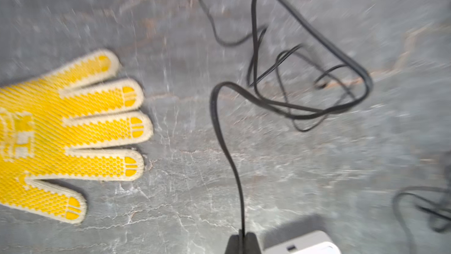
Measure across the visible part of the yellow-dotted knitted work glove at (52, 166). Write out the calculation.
Actual span ~ 14.3 cm
Endpoints: (22, 82), (73, 222)
Span in the image = sqrt((73 - 22)**2 + (222 - 82)**2) = 149 px
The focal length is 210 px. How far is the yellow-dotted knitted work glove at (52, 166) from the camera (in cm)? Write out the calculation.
Depth = focal length * actual span / span in the image = 210 * 14.3 / 149 = 20.2 cm
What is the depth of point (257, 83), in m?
0.21
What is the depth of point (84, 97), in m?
0.21
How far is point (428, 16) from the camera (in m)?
0.21
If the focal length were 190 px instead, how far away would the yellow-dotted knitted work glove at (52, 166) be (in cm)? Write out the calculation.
Depth = focal length * actual span / span in the image = 190 * 14.3 / 149 = 18.2 cm
